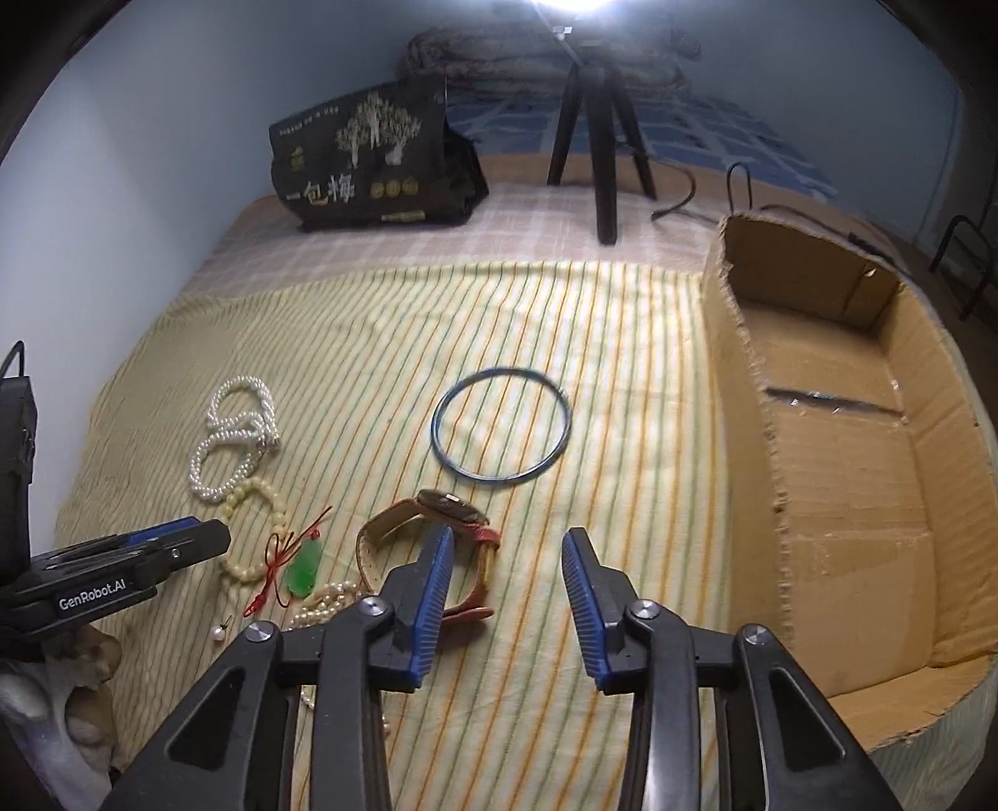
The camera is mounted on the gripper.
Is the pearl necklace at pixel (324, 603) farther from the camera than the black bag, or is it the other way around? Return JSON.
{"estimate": "black bag"}

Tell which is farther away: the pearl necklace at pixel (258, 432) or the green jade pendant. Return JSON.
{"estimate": "pearl necklace"}

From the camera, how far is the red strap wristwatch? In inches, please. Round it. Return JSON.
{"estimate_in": 6}

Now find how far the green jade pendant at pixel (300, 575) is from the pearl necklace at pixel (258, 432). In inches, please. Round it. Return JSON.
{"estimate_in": 4}

